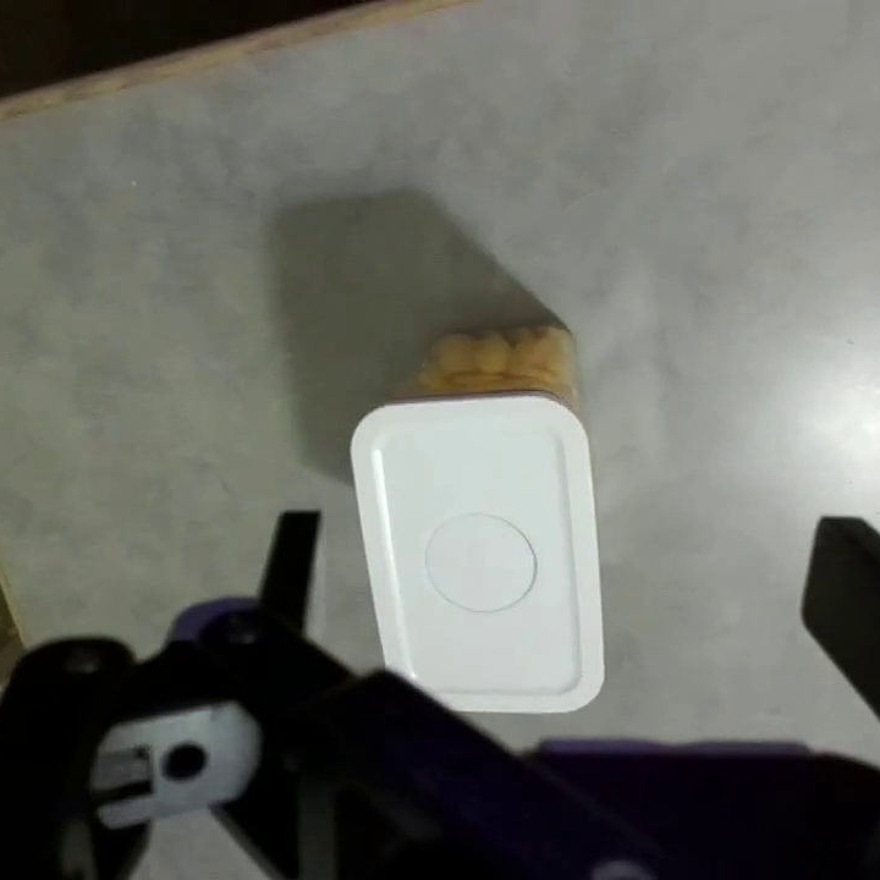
**Question:** Give me the range from the camera to the lid. Tell me briefly.
**Answer:** I'd say 0.397 m.

**Question:** Determine the physical width of the lid. Tell me briefly.
**Answer:** Probably around 0.106 m.

